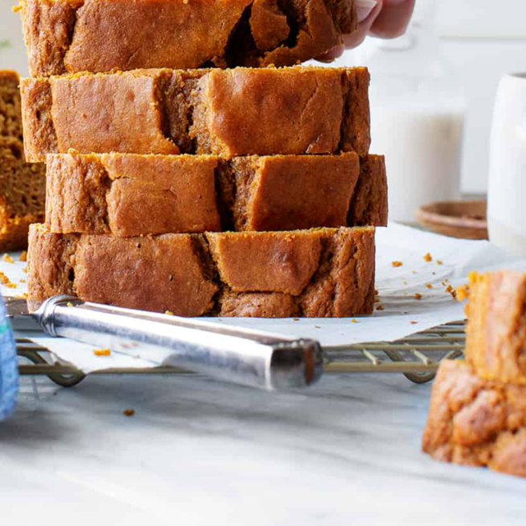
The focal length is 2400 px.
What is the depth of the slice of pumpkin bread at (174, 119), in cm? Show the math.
Opposite edges: (21, 117), (368, 110)
Real size across the view ≈ 11.1 cm
Size in the image = √((368 − 21)² + (117 − 110)²) = 347 px
Depth = focal length × real size / size in the image = 2400 × 11.1 / 347 = 76.8 cm
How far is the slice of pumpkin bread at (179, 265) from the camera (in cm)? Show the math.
Opposite edges: (26, 272), (375, 274)
Real size across the view ≈ 11.1 cm
Size in the image = √((375 − 26)² + (274 − 272)²) = 349 px
Depth = focal length × real size / size in the image = 2400 × 11.1 / 349 = 76.3 cm
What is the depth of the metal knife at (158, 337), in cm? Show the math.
Opposite edges: (33, 317), (322, 369)
Real size across the view ≈ 7.6 cm
Size in the image = √((322 − 33)² + (369 − 317)²) = 294 px
Depth = focal length × real size / size in the image = 2400 × 7.6 / 294 = 62.0 cm
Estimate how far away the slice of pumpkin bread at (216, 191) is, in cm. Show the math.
Opposite edges: (46, 195), (386, 195)
Real size across the view ≈ 10.8 cm
Size in the image = 386 − 46 = 340 px
Depth = focal length × real size / size in the image = 2400 × 10.8 / 340 = 76.2 cm
